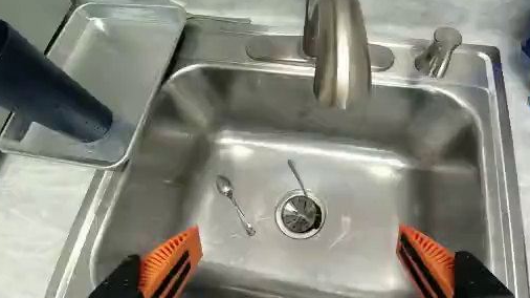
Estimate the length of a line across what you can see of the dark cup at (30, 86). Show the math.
Physical size ≈ 7.8 cm
Opposite edges: (19, 112), (44, 56)
Size in the image = √((44 − 19)² + (112 − 56)²) = 61 px
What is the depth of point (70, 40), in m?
0.467
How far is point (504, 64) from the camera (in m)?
0.424
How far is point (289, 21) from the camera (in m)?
0.474
